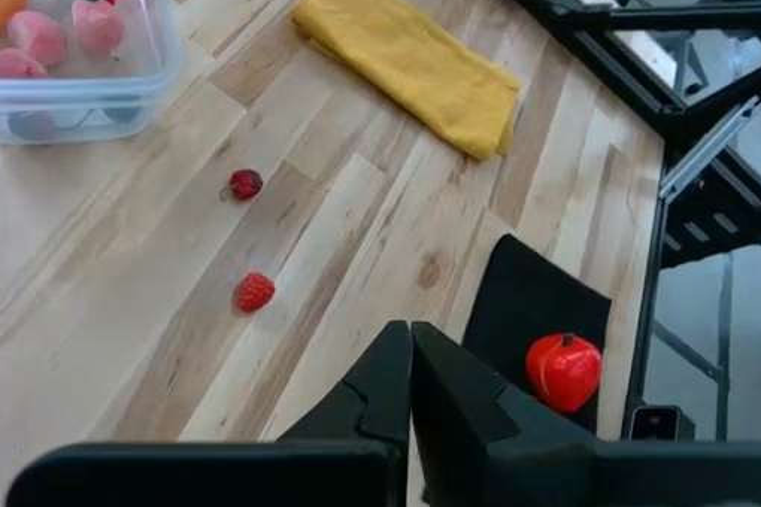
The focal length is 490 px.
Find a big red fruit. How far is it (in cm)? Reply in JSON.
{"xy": [564, 360], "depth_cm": 39.3}
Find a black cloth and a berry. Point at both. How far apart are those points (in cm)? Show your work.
Black cloth: at (537, 303), depth ≈ 44.7 cm
Berry: at (255, 288), depth ≈ 32.4 cm
Offset across the image ≈ 23.2 cm
Depth offset = 44.7 − 32.4 = 12.3 cm
Distance = √(offset across the image² + depth offset²) = √(23.2² + 12.3²) = 26.3 cm
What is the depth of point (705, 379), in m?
2.036
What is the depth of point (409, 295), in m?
0.400
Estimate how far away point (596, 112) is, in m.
0.619
